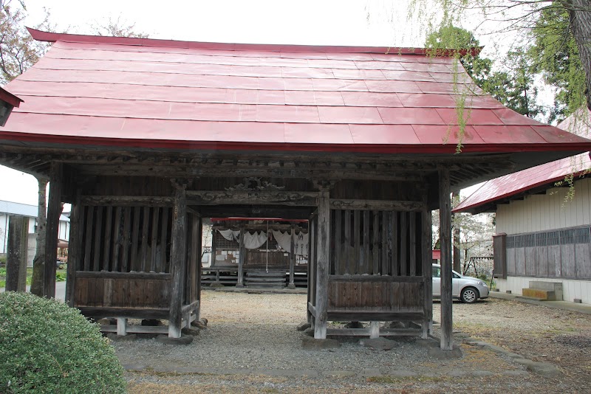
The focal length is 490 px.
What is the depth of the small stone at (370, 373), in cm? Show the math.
Edges: (361, 372), (381, 373)
True span ≈ 28.2 cm
Span in the image = √((381 - 361)² + (373 - 372)²) = 20 px
Distance from the camera = focal length · true span / span in the image = 490 · 28.2 / 20 = 690.9 cm
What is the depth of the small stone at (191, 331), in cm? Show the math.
Edges: (181, 330), (199, 333)
True span ≈ 36.3 cm
Span in the image = √((199 - 181)² + (333 - 330)²) = 18 px
Distance from the camera = focal length · true span / span in the image = 490 · 36.3 / 18 = 988.2 cm
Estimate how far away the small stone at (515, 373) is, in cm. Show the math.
Edges: (501, 373), (527, 373)
True span ≈ 37.1 cm
Span in the image = 527 - 501 = 26 px
Distance from the camera = focal length · true span / span in the image = 490 · 37.1 / 26 = 699.2 cm
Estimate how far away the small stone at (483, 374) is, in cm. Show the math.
Edges: (471, 373), (493, 373)
True span ≈ 31.2 cm
Span in the image = 493 - 471 = 22 px
Distance from the camera = focal length · true span / span in the image = 490 · 31.2 / 22 = 694.9 cm
